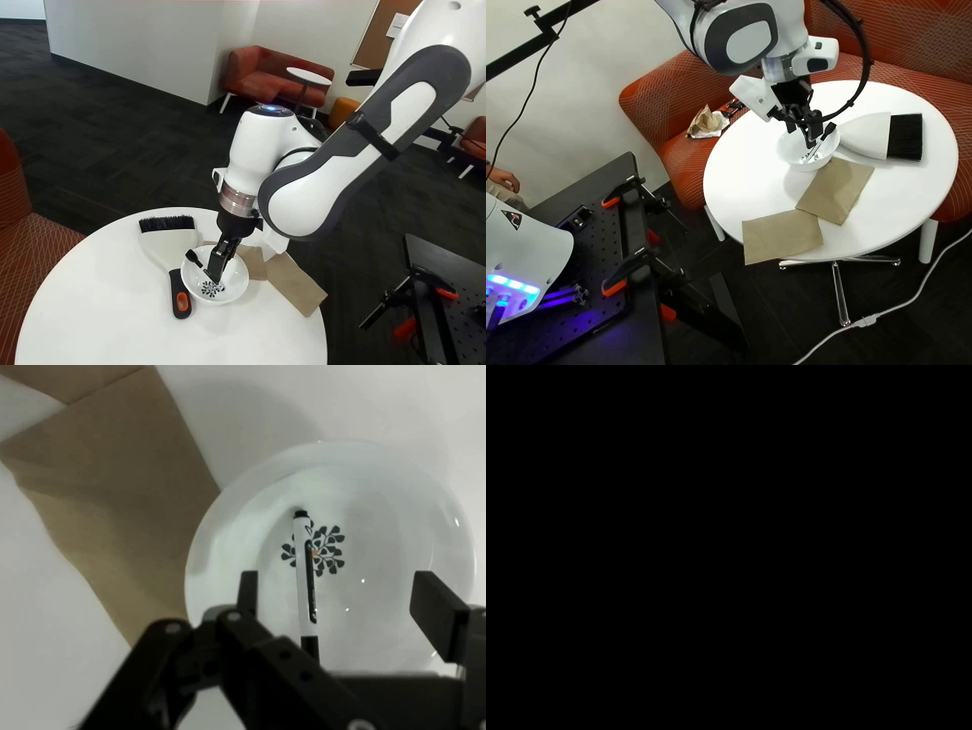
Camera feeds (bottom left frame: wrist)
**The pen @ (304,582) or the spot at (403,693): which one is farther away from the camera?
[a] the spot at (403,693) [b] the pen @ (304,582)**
[b] the pen @ (304,582)

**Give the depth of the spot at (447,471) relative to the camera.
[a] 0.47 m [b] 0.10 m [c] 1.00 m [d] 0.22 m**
[d] 0.22 m

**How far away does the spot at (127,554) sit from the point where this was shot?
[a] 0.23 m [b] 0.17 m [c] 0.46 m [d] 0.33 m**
[a] 0.23 m

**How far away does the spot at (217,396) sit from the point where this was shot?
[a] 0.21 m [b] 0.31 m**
[a] 0.21 m

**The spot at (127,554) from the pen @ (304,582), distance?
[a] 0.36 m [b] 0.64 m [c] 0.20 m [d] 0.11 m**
[d] 0.11 m

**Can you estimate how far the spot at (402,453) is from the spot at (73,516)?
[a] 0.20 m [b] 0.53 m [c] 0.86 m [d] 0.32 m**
[a] 0.20 m

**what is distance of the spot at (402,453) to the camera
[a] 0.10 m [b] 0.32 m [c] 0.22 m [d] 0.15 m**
[c] 0.22 m

